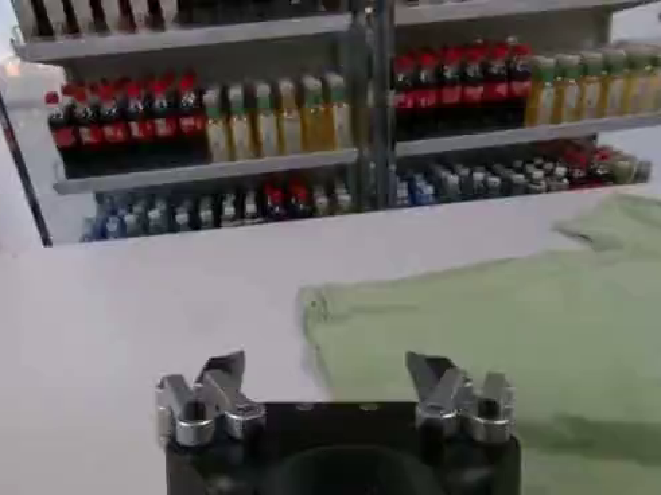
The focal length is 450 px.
(1) For my depth test, please say which of point (x=287, y=89) and point (x=307, y=249) is the farther object. Reply in plain English.
Solution: It would be point (x=287, y=89).
(2) What's the depth of point (x=420, y=215) in this frame? Reply in plain English.
Solution: The camera is 64 cm from point (x=420, y=215).
(3) Point (x=282, y=97): more than 200 cm from the lens or not?
Solution: no
(4) Tell which is farther away: point (x=287, y=39) or point (x=88, y=315). Reply in plain English.
Solution: I'd go with point (x=287, y=39).
(5) Give me the depth of point (x=310, y=38). Reply in plain English.
Solution: Roughly 146 cm from the viewpoint.
(6) If I drew a straight line from point (x=307, y=249) to point (x=282, y=97), how long would it be? Reply in plain English.
Solution: Roughly 85 cm in a straight line.
